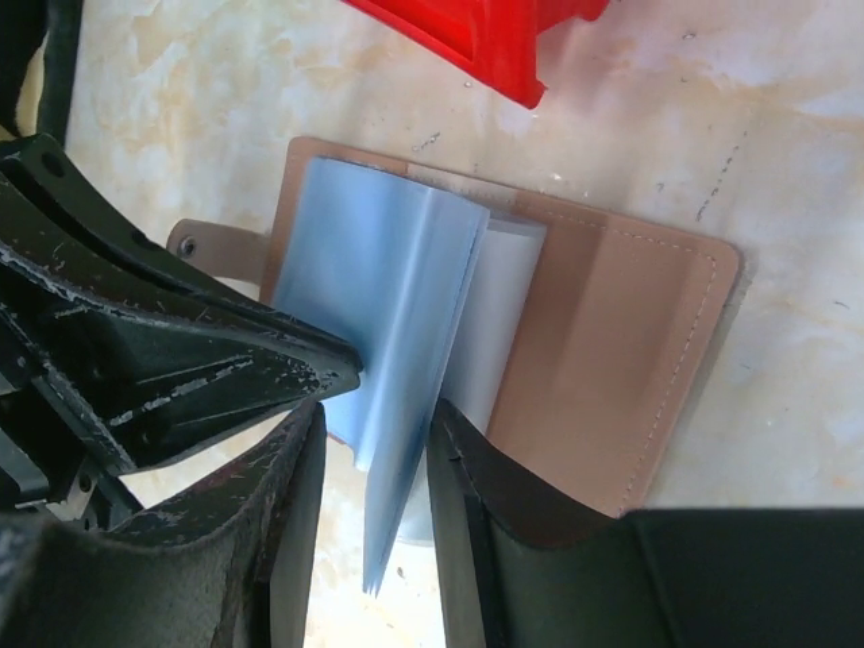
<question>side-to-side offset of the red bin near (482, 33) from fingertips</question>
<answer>Should be 2.4 centimeters right.</answer>
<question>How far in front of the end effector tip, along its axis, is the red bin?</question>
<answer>About 5.0 centimeters.</answer>
